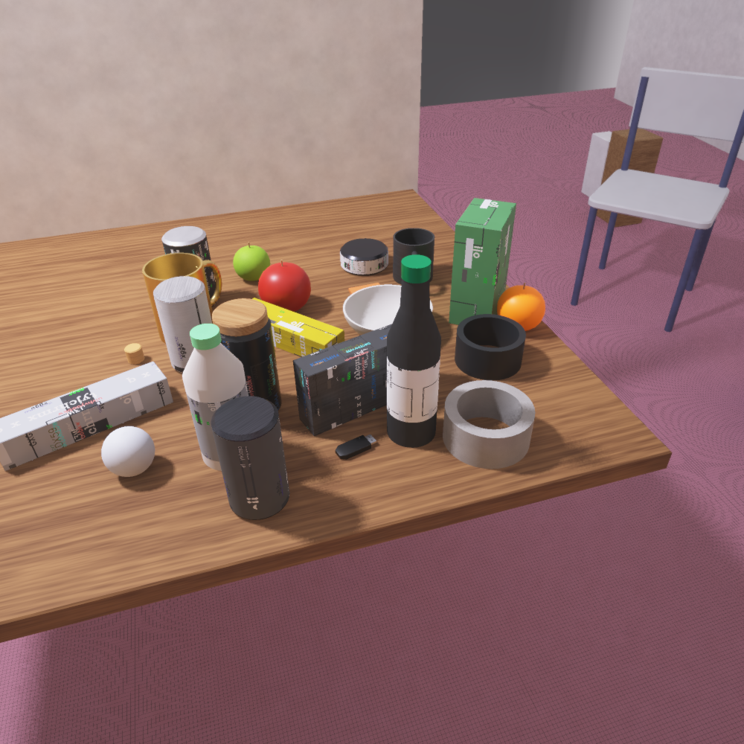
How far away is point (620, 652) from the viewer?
142.4 centimetres

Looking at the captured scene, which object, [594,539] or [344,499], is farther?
[594,539]

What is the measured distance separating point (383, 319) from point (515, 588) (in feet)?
3.035

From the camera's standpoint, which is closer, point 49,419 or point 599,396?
point 49,419

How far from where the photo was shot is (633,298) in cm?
267.3

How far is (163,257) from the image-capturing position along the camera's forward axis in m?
0.919

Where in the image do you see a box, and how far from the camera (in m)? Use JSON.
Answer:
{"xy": [480, 258], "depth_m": 0.881}

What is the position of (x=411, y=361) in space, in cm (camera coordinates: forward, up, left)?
(67.0, 1.2, -4.2)

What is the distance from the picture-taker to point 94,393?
0.774m

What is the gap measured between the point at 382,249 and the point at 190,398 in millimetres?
533

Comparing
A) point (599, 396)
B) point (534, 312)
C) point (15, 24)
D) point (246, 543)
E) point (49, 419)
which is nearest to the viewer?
point (246, 543)

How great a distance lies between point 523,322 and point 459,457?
276mm

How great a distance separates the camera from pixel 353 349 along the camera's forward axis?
75.0 centimetres

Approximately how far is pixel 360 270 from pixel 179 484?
0.521 m

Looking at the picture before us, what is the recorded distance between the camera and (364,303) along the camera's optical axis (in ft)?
3.195

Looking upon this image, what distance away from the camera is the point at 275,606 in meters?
1.532

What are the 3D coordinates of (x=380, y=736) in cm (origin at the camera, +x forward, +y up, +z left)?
(129.0, -75.3, -1.8)

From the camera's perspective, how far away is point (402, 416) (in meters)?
0.721
